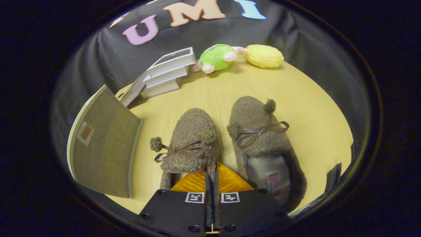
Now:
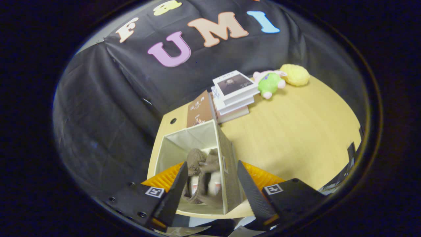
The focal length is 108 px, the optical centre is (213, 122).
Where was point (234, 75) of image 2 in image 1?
[183, 50]
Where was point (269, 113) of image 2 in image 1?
[201, 90]
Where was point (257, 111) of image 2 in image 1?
[190, 87]
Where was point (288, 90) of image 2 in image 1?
[247, 69]
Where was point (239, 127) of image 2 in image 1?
[159, 104]
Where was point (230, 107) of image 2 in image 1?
[157, 80]
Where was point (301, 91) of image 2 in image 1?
[266, 73]
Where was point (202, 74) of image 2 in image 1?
[163, 52]
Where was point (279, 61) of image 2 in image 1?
hidden
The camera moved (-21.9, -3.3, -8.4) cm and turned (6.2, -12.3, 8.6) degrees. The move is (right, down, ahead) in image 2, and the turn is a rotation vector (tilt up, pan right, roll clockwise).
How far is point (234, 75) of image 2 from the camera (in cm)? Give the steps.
Match in image 1: (183, 50)
Lens distortion: too large to triangulate
Estimated depth ≈ 55.4 cm
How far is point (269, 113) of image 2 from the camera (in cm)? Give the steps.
Match in image 1: (201, 90)
Lens distortion: too large to triangulate
Estimated depth ≈ 41.2 cm
